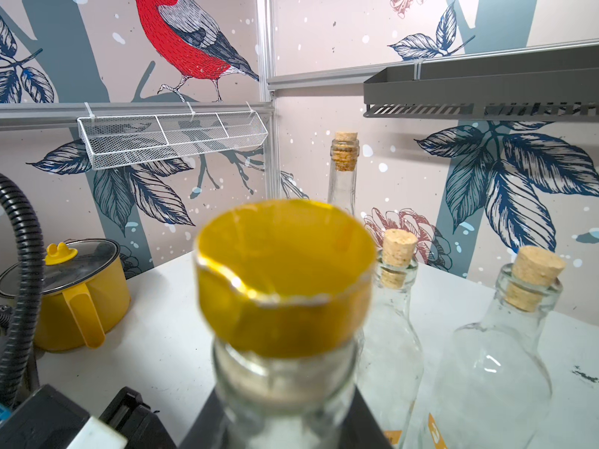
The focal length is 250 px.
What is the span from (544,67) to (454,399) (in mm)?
494

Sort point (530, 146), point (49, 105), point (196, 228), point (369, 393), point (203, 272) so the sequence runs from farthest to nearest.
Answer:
point (196, 228) > point (530, 146) > point (49, 105) > point (369, 393) > point (203, 272)

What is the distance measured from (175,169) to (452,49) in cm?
70.0

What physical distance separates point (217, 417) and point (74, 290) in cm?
44.9

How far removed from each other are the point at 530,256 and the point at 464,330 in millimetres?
75

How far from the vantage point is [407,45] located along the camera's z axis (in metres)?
0.576

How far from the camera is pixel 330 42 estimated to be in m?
0.675

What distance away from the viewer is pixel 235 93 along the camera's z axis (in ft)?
2.486

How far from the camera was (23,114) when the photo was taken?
400 mm

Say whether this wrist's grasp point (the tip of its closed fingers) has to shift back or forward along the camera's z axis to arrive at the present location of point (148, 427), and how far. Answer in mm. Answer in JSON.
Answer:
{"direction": "forward", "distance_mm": 75}

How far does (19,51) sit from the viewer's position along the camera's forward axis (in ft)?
1.368

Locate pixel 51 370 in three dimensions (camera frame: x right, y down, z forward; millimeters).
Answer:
(-398, 217, 380)

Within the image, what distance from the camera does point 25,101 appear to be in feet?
1.428

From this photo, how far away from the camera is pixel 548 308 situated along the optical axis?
16.8 cm

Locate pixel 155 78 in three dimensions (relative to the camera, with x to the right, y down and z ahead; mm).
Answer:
(-352, -330, 588)

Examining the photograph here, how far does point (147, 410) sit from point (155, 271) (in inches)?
19.82

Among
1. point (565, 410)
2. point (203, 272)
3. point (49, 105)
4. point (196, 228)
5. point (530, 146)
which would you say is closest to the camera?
point (203, 272)

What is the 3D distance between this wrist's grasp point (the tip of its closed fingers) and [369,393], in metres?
0.151

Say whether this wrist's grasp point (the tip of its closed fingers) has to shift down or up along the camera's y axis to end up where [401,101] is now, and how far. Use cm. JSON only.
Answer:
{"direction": "up", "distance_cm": 25.6}

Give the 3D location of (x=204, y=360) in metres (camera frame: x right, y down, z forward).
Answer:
(-0.156, 0.206, 0.404)

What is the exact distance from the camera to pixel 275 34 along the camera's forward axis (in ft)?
2.511

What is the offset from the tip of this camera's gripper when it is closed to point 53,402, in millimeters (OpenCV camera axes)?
(-107, 26, 13)

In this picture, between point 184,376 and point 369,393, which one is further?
point 184,376

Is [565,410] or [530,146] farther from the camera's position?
[530,146]

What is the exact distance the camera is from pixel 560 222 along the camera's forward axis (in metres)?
0.506

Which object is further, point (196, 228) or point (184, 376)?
point (196, 228)

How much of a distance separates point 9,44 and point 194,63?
34.8 cm
